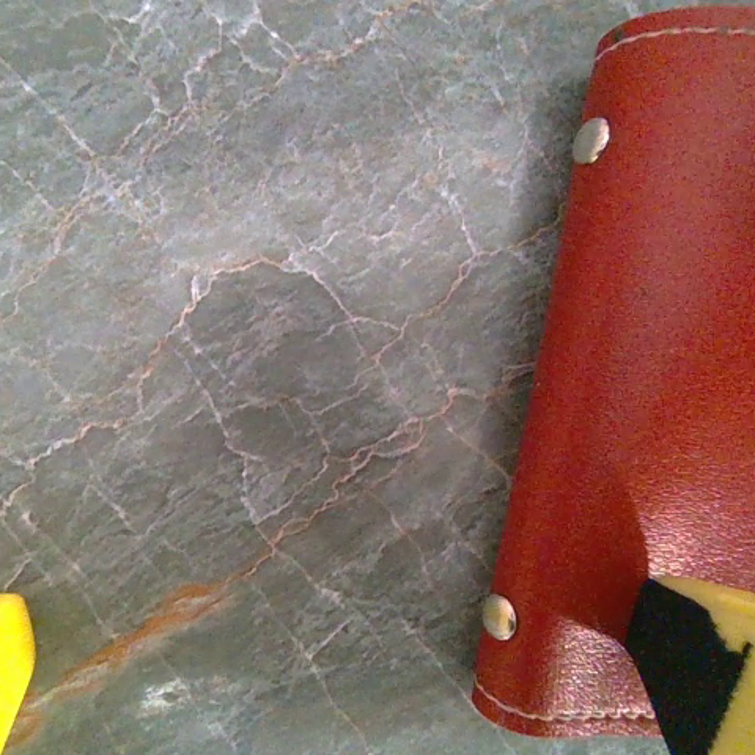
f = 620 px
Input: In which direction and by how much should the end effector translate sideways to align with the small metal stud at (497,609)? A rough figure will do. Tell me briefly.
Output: 26 mm right, more or less.
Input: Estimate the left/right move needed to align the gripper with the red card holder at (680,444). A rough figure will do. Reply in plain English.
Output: 49 mm right to line up with the red card holder.
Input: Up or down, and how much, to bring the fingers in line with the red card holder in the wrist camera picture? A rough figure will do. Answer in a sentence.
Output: Shift 26 mm up to line up.
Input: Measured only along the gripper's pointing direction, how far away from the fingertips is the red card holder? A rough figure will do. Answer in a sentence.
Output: The red card holder is 5 mm ahead.
